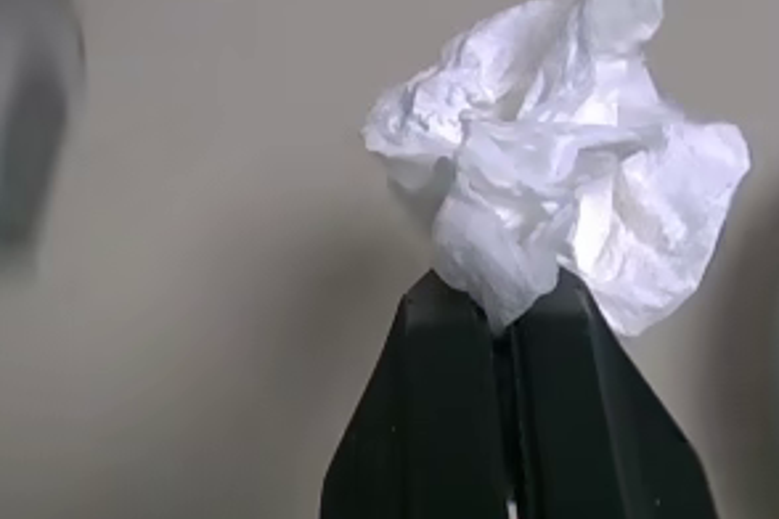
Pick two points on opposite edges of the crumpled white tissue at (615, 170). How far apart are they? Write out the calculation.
Physical size ≈ 4.4 cm
Endpoints: (520, 5), (689, 296)
Apparent size = √((689 − 520)² + (296 − 5)²) = 337 px
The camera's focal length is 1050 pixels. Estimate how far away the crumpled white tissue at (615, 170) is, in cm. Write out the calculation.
Distance = focal length × physical size / apparent size = 1050 × 4.4 / 337 = 13.7 cm
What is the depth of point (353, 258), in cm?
23.7
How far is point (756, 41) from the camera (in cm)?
28.2
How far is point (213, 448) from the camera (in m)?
0.206
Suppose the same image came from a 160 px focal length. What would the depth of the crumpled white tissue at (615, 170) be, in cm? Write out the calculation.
Distance = focal length × physical size / apparent size = 160 × 4.4 / 337 = 2.1 cm
